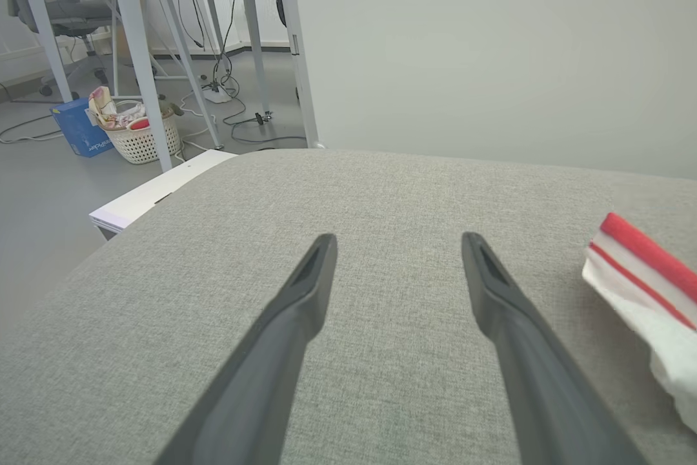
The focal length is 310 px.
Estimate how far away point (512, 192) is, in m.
0.308
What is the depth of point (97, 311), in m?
0.215
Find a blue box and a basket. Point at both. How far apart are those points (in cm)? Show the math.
Blue box: pixel (86, 136), depth ~ 120.0 cm
Basket: pixel (132, 143), depth ~ 113.4 cm
Offset across the image ~ 25.6 cm
Depth offset = 120.0 - 113.4 = 6.6 cm
Total distance = sqrt(offset across the image**2 + depth offset**2) = sqrt(25.6**2 + 6.6**2) = 26.4 cm
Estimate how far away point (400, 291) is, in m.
0.212
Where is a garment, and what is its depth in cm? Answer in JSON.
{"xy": [660, 301], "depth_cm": 14.6}
